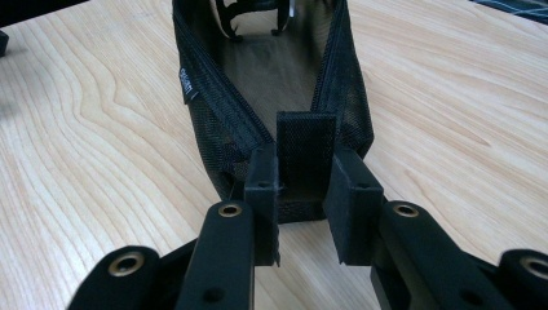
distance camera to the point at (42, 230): 6.1 in.
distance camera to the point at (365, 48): 10.0 in.
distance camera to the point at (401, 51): 9.9 in.
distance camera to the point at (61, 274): 5.5 in.
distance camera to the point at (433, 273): 2.1 in.
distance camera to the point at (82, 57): 10.2 in.
